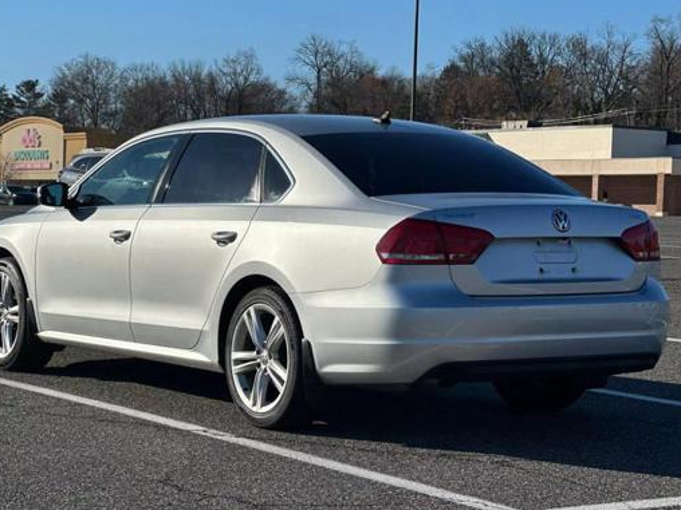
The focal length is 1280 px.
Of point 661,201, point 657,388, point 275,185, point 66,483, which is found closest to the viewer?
point 66,483

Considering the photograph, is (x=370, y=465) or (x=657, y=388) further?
(x=657, y=388)

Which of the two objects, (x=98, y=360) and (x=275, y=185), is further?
(x=98, y=360)

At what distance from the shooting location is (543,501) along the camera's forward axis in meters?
5.13

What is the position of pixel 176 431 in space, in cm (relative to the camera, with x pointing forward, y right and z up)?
(652, -84, -90)

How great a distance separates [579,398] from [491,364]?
1.85m

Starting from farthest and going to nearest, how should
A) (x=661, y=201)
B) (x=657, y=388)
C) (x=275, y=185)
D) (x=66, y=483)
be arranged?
(x=661, y=201) > (x=657, y=388) > (x=275, y=185) > (x=66, y=483)

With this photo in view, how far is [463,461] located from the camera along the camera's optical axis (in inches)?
233

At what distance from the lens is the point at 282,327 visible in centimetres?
639

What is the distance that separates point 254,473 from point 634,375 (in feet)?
12.9

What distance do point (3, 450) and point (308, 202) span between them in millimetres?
1910

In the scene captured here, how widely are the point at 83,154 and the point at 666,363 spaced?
19.5 m

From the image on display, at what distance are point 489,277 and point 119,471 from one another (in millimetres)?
1906

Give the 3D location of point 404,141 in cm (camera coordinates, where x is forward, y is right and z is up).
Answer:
(703, 35, 62)

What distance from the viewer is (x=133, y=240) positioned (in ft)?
24.4

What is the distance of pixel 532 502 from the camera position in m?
5.11

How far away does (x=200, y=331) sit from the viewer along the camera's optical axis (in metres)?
6.91

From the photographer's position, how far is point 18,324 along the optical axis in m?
8.35

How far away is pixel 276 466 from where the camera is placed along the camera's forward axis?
5.71m

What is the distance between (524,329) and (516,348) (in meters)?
0.10

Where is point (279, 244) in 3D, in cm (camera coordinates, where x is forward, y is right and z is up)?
(642, -30, 5)

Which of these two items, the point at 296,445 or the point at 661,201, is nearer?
the point at 296,445

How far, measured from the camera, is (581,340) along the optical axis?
620 centimetres
